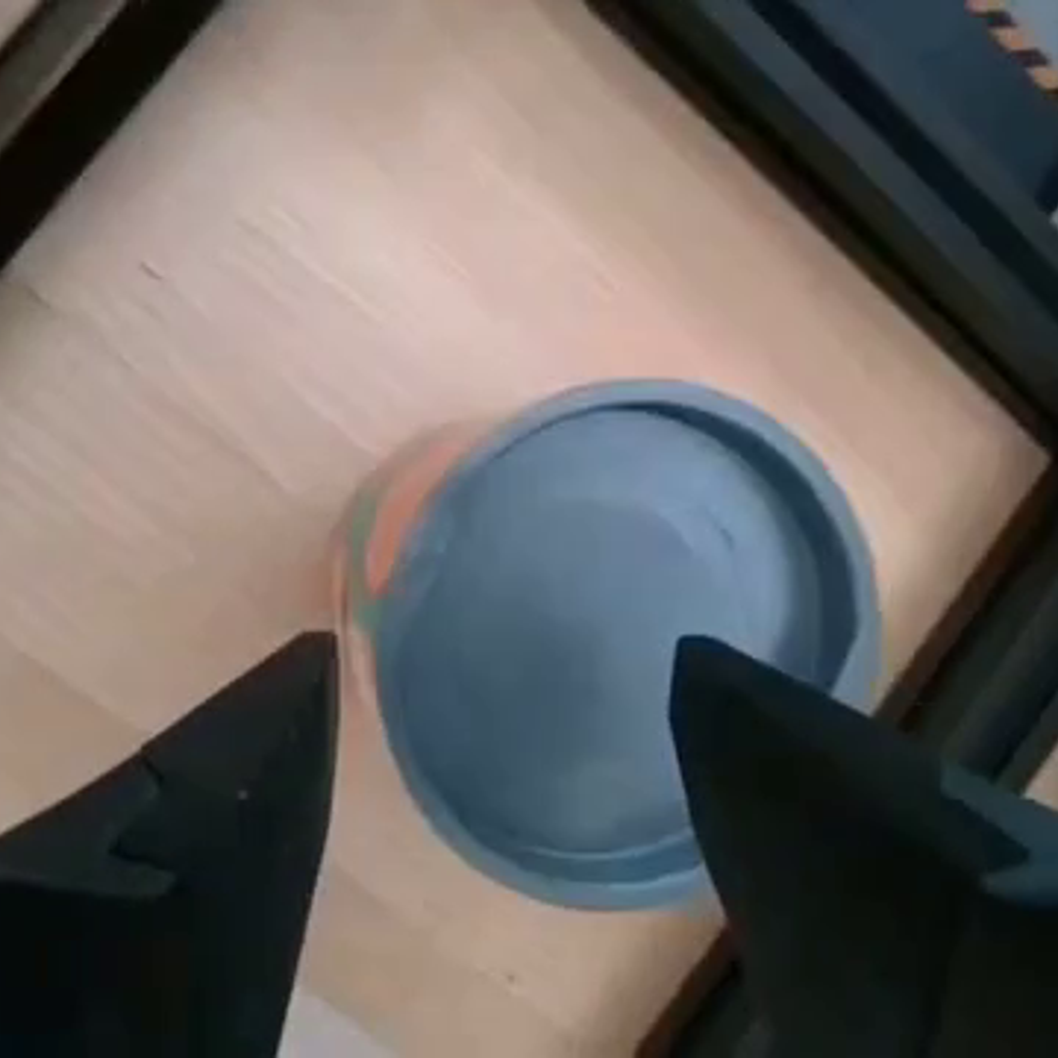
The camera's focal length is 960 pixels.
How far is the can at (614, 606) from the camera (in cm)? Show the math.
Physical size ≈ 6.0 cm
Opposite edges: (546, 401), (707, 886)
Size in pixels = √((707 − 546)² + (886 − 401)²) = 511 px
Depth = focal length × physical size / size in pixels = 960 × 6.0 / 511 = 11.3 cm
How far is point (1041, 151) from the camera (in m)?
0.173
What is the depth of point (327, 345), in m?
0.158
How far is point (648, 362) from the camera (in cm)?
16.8
